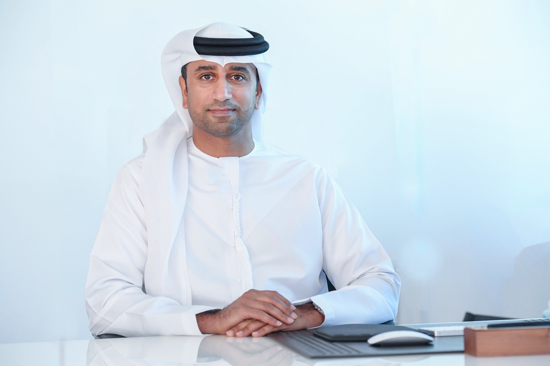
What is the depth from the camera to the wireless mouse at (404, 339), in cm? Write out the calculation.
Opposite edges: (367, 340), (433, 338)
Actual span across the line of sight: about 11.3 cm
Span in the image = sqrt((433 - 367)^2 + (340 - 338)^2) = 66 px
Focal length: about 1550 px
Distance = focal length * actual span / span in the image = 1550 * 11.3 / 66 = 265.4 cm
